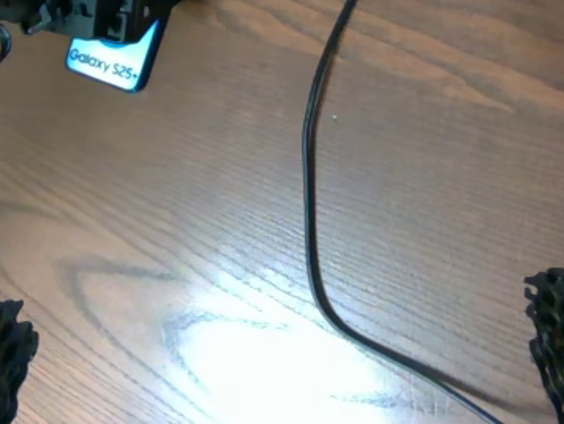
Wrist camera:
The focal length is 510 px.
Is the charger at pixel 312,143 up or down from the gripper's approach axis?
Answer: Down.
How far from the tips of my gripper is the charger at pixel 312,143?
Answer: 255 millimeters.
